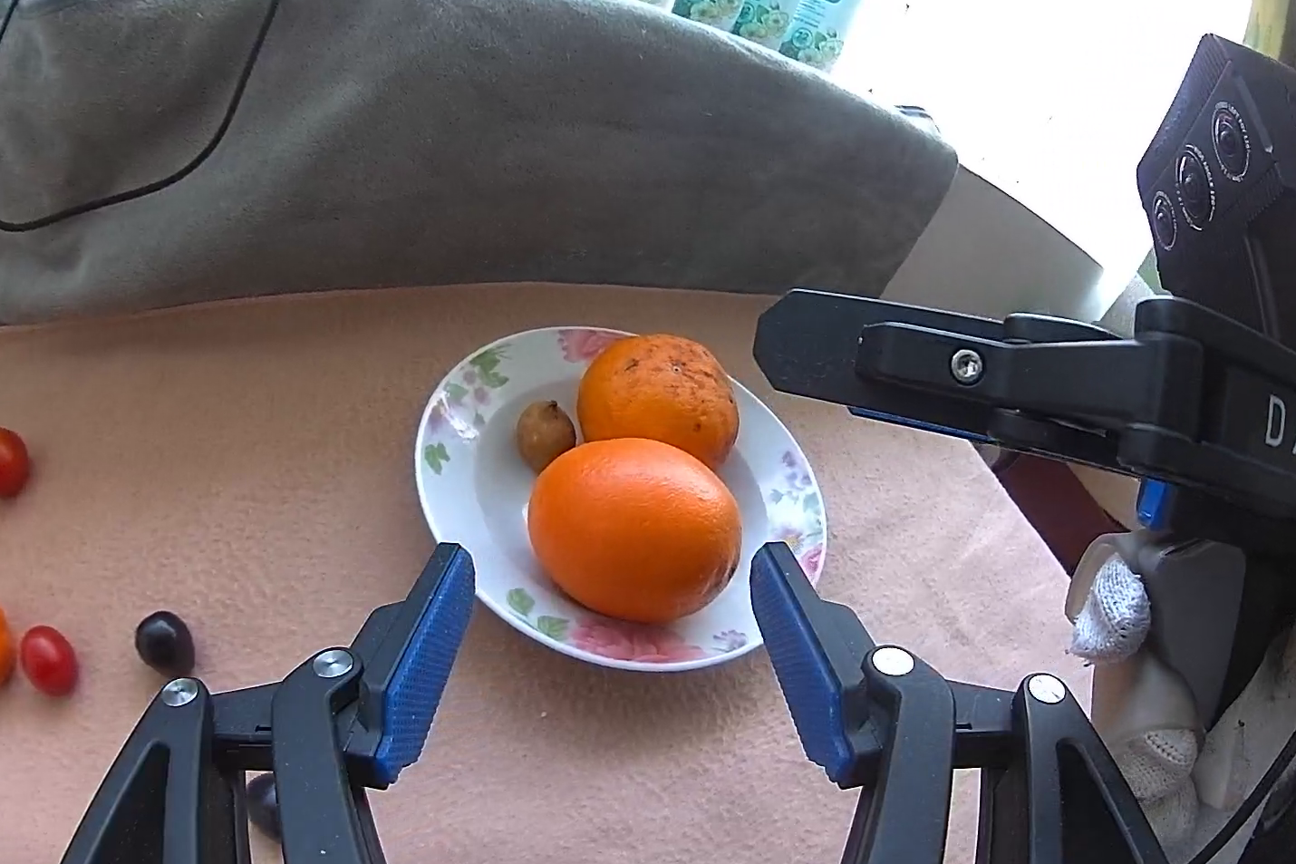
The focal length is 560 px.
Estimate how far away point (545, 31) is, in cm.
21.5
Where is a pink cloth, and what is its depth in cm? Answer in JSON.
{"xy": [262, 441], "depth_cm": 20.9}
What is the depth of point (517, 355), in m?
0.261
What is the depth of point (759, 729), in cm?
18.0
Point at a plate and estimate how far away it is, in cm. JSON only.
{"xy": [479, 496], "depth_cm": 21.2}
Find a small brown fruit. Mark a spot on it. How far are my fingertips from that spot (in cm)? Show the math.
Where the fingertips would meet: at (612, 553), depth ≈ 13.1 cm
Small brown fruit: at (545, 435), depth ≈ 23.3 cm
Forward = object depth − fingertip depth = 23.3 − 13.1 = 10.2 cm
Right of the fingertips ≈ -2.8 cm
Down from the fingertips ≈ -2.3 cm
Distance = √(forward² + right² + down²) = √(10.2² + (-2.8)² + (-2.3)²) = 10.8 cm
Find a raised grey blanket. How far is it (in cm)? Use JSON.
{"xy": [443, 169], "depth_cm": 23.8}
